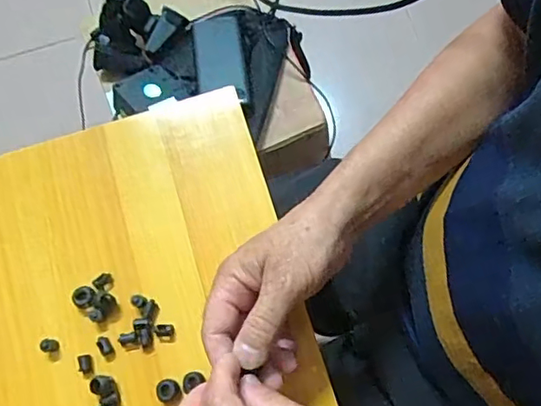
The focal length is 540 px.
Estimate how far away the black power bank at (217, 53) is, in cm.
77.7
